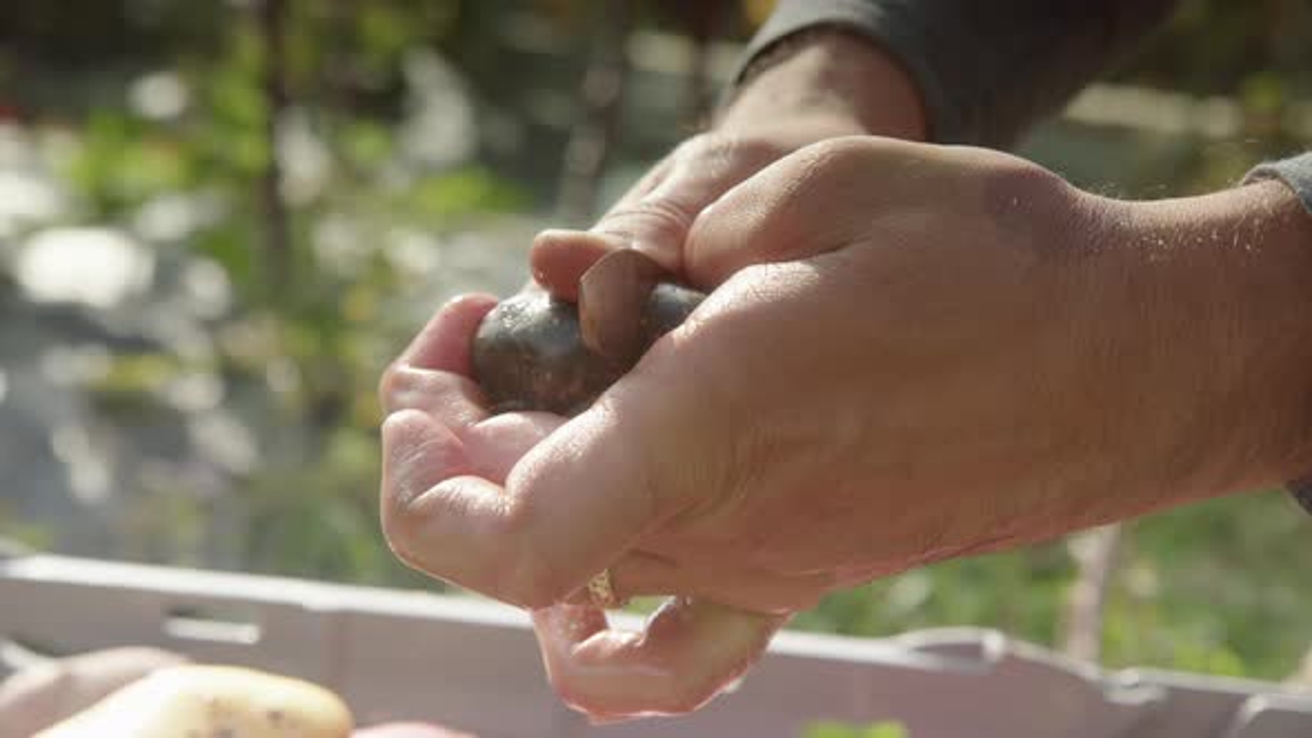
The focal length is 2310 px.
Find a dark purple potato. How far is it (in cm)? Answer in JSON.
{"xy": [568, 350], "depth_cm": 61.8}
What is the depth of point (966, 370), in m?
0.581
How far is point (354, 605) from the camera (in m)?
0.753
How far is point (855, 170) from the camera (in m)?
0.586
